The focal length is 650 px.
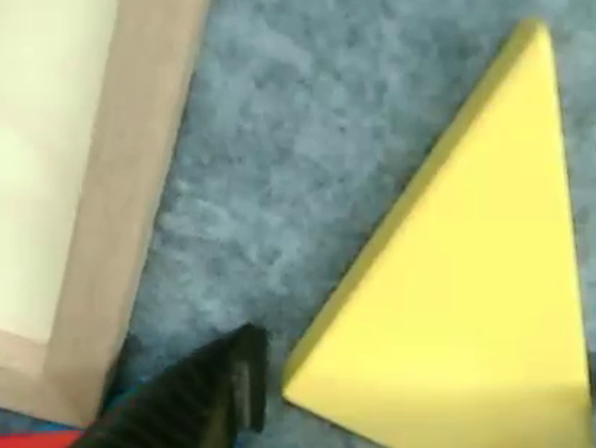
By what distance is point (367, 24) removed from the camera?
0.300ft

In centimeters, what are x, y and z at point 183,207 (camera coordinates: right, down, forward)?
(-1.8, -0.3, 10.5)

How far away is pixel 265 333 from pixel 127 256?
28 millimetres

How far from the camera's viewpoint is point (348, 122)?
98mm

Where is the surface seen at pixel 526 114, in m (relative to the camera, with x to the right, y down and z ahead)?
(0.030, -0.015, 0.087)

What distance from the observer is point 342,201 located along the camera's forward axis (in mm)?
103

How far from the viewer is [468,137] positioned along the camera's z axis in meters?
0.089

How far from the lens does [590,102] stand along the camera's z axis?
0.309ft

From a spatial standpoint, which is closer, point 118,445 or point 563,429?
point 118,445

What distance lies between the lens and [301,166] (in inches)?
3.97

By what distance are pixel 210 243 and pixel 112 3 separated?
1.56 inches

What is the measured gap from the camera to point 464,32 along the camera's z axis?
91 mm

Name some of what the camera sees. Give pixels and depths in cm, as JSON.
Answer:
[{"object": "tray", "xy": [137, 162], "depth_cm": 9.2}]

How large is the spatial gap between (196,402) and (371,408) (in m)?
0.029

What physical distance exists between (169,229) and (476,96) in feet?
0.170

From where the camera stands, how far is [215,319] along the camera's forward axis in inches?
4.47

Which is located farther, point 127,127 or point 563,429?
point 563,429
